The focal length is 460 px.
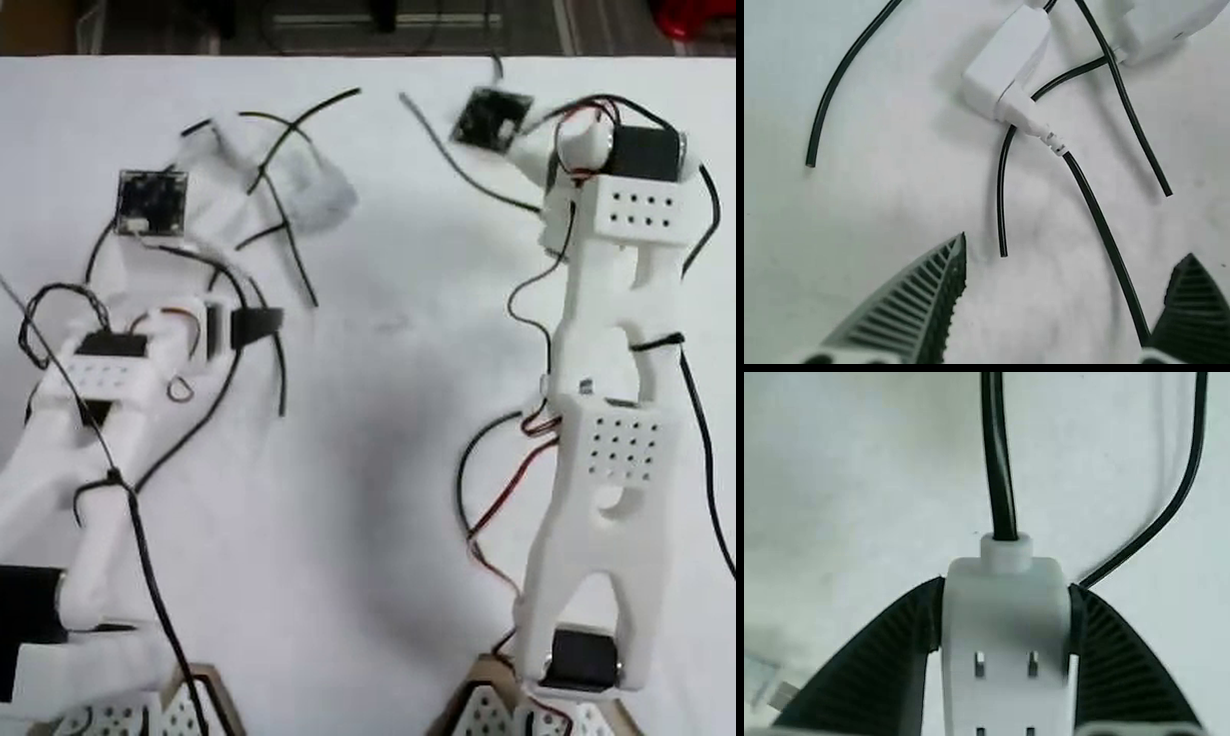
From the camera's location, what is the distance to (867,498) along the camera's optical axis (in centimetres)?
19.0

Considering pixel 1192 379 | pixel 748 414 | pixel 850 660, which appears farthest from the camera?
pixel 1192 379

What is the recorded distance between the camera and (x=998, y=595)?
116mm

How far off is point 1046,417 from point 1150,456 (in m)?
0.060

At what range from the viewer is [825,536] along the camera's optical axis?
0.189 metres

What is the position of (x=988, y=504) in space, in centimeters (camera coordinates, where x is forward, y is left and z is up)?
(20.6, -0.1, 2.2)

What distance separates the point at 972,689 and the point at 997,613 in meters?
0.021

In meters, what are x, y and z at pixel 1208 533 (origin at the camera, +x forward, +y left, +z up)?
(0.249, -0.121, 0.011)

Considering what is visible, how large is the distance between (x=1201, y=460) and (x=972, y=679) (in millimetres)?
178

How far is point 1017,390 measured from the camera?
19.2 cm

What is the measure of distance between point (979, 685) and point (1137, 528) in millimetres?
146

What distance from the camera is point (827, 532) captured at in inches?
7.44

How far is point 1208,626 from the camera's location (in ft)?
0.897

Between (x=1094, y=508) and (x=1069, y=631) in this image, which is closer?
(x=1069, y=631)

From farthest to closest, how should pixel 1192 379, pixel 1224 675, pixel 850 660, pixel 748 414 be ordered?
pixel 1224 675, pixel 1192 379, pixel 748 414, pixel 850 660

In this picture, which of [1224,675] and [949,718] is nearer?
[949,718]

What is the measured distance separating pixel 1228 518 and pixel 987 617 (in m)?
0.192

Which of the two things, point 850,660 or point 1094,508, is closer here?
point 850,660

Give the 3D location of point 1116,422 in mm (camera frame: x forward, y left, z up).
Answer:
(210, -60, 61)

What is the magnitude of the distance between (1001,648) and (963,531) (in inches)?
3.82

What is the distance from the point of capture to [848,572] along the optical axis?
0.646 feet

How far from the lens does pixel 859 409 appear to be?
0.582ft

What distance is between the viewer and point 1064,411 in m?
0.201
